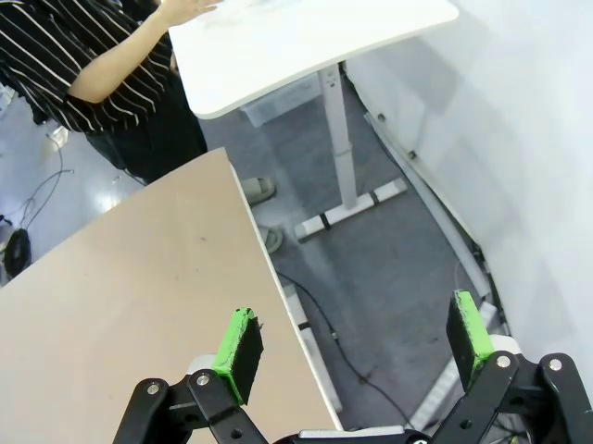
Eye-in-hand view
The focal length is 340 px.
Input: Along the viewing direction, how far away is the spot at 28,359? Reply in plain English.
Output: Depth: 1.2 feet.
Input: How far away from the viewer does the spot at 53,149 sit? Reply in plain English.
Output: Roughly 5.8 feet from the viewpoint.
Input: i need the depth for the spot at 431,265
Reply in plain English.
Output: Around 4.3 feet.
